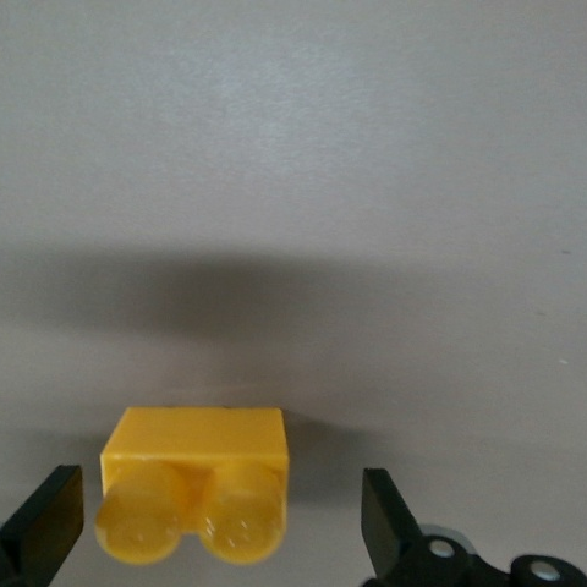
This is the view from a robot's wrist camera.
You're looking through the wrist camera. How would you move to aim straight at the yellow block?
Answer: left: 0.6 cm, up: 0.6 cm
